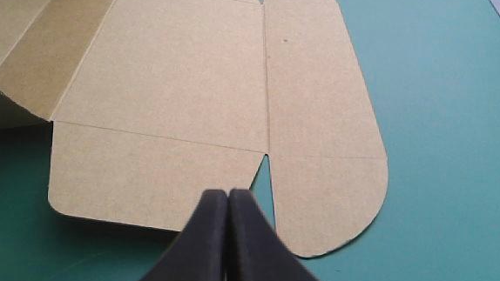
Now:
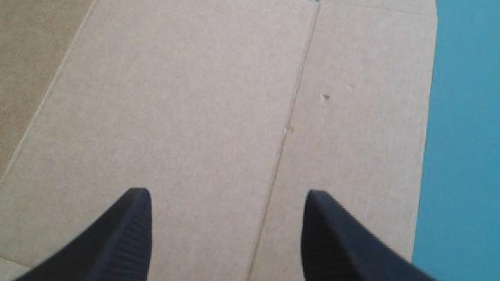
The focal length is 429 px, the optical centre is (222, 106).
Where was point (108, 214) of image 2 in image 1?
on the gripper
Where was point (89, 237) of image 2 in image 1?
on the gripper
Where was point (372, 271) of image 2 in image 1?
on the gripper
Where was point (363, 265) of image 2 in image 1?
on the gripper
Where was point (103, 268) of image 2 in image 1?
on the gripper
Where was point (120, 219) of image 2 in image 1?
on the gripper
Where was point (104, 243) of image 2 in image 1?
on the gripper
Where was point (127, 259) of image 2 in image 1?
on the gripper
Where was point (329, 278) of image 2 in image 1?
on the gripper
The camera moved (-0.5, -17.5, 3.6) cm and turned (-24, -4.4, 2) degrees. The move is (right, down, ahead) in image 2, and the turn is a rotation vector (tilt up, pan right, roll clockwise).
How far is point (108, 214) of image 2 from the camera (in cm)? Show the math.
Same point in image 1: it moves with the camera, so can't triangulate
Estimated depth ≈ 10.1 cm
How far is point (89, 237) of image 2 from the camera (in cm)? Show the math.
Same point in image 1: it moves with the camera, so can't triangulate
Estimated depth ≈ 9.0 cm
